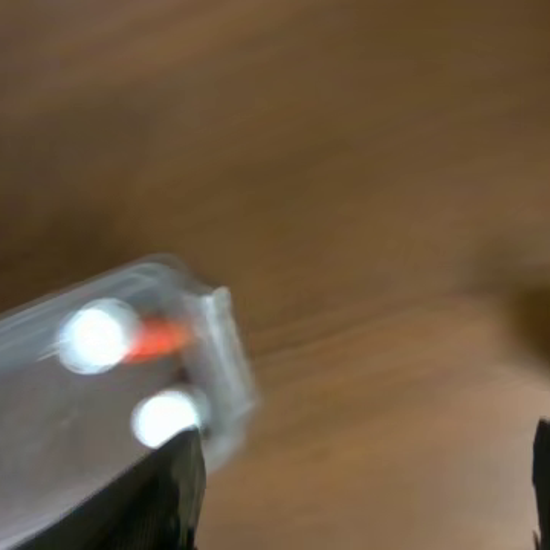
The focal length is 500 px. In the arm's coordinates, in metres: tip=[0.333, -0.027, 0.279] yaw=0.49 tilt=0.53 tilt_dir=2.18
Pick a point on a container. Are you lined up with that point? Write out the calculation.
Container: at (2, 419)
Where the gripper would land: (376, 356)
Gap right in the image ~ -0.307 m
Gap up in the image ~ -0.057 m
Image right, in the arm's axes = (cos(yaw), sin(yaw)) = (cos(0.49), sin(0.49)) = (0.882, 0.471)
Image up, in the arm's axes = (-sin(yaw), cos(yaw)) = (-0.471, 0.882)
Move = gap right * image right + gap up * image up = -0.307 * (0.882, 0.471) + (-0.057) * (-0.471, 0.882) = (-0.244, -0.195) m
Target = tip + move = (0.333, -0.027) + (-0.244, -0.195) = (0.089, -0.222) m
Distance to move = sqrt((-0.244)**2 + (-0.195)**2) = 0.312 m
Lined up (within 0.02 m)? 0.312 >= 0.02, so no
